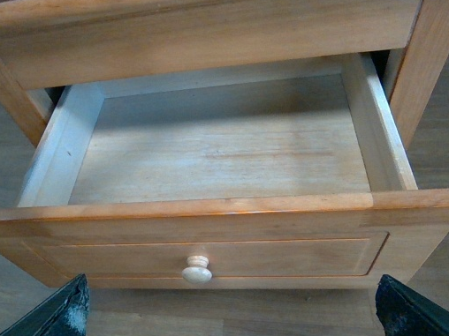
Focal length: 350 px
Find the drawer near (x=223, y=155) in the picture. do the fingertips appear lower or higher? lower
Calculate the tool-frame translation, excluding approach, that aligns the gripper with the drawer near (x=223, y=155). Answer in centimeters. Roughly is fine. right 2cm, down 9cm
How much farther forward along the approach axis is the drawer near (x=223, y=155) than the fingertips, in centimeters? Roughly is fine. 31cm
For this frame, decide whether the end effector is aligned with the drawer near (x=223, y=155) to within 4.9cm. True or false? false
